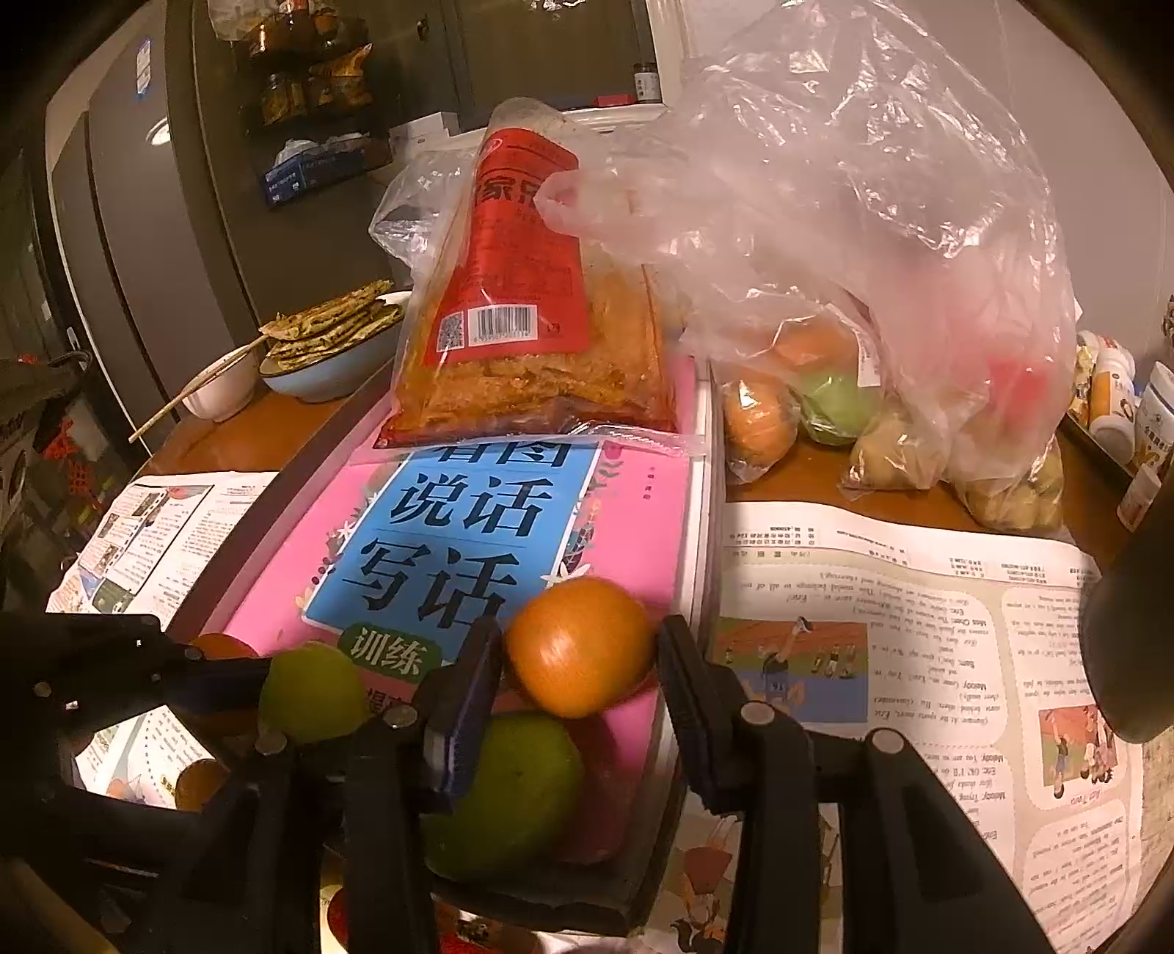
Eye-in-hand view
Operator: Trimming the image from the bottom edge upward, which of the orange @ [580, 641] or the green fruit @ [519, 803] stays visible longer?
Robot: The orange
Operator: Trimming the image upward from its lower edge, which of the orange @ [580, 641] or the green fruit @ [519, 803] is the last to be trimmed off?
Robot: The orange
